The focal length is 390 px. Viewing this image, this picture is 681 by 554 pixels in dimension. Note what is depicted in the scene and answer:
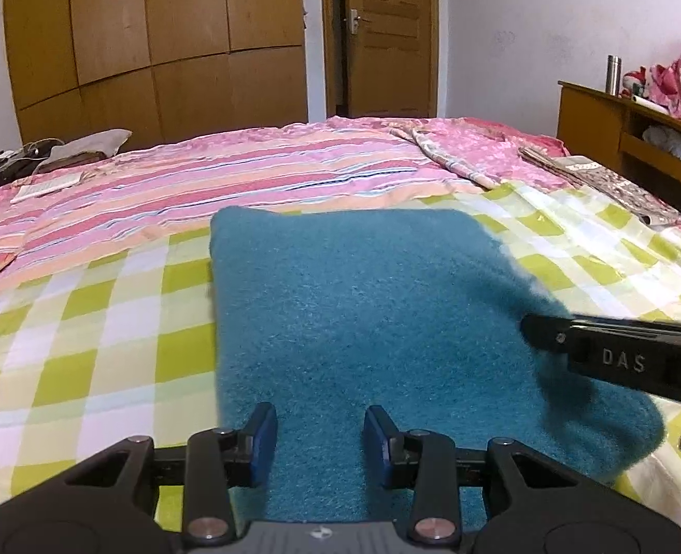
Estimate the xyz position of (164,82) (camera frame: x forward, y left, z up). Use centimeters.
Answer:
(174.5, 91.9, 107.9)

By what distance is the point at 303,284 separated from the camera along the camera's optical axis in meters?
0.223

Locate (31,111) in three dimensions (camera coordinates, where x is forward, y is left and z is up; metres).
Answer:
(1.497, 1.686, 1.001)

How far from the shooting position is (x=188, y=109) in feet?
6.148

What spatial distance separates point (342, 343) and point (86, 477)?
0.449 feet

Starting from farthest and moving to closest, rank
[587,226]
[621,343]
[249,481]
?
[587,226] > [621,343] > [249,481]

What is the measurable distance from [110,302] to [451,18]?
319.4cm

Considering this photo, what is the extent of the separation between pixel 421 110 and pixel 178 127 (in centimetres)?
185.0

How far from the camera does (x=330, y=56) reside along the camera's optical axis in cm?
243.9

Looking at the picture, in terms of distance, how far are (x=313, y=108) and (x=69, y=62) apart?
1583 millimetres

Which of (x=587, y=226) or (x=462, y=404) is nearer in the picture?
(x=462, y=404)

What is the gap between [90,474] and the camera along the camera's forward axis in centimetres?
6.6

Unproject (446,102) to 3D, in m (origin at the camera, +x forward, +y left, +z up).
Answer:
(2.895, -0.879, 1.459)

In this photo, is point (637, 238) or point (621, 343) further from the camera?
point (637, 238)

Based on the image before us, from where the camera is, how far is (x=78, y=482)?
62 millimetres

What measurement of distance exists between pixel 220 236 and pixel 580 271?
0.378m

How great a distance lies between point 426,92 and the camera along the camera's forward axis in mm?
2775

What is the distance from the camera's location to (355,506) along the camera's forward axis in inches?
5.11

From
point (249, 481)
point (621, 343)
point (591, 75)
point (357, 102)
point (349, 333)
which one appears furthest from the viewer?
point (357, 102)

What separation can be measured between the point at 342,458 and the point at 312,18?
2.815 m

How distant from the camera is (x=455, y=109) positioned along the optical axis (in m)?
2.811

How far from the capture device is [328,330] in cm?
19.3

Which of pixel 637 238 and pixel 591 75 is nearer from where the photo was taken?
pixel 637 238
